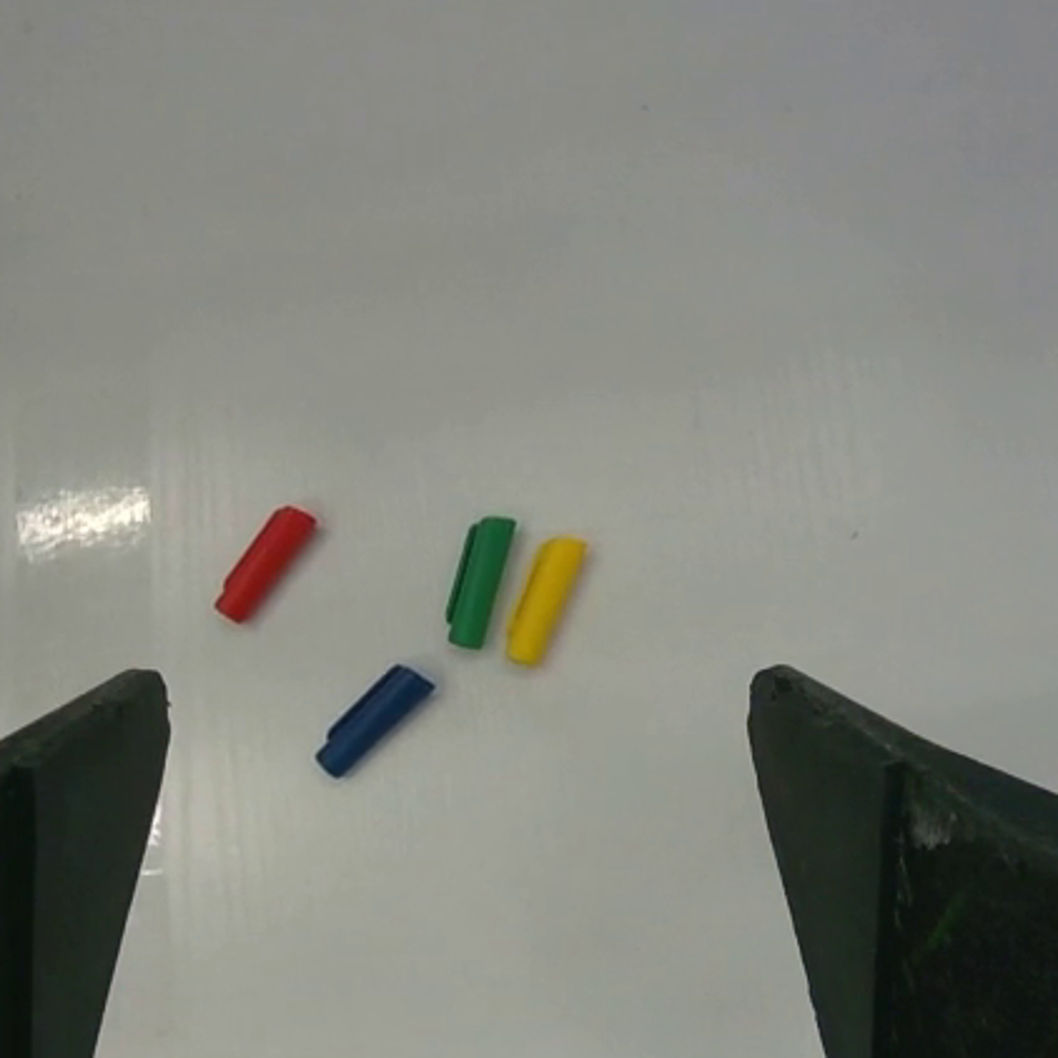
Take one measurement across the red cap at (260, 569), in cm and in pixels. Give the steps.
Real size ≈ 4.2 cm
Opposite edges: (225, 615), (306, 509)
Apparent size = √((306 − 225)² + (615 − 509)²) = 133 px
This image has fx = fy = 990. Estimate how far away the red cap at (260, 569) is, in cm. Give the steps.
Depth = focal length × real size ÷ apparent size = 990 × 4.2 ÷ 133 = 31.3 cm
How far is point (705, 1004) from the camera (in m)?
0.28
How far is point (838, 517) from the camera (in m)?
0.30
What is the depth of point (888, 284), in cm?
31.6
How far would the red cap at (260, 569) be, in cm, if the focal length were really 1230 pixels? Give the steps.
Depth = focal length × real size ÷ apparent size = 1230 × 4.2 ÷ 133 = 38.8 cm
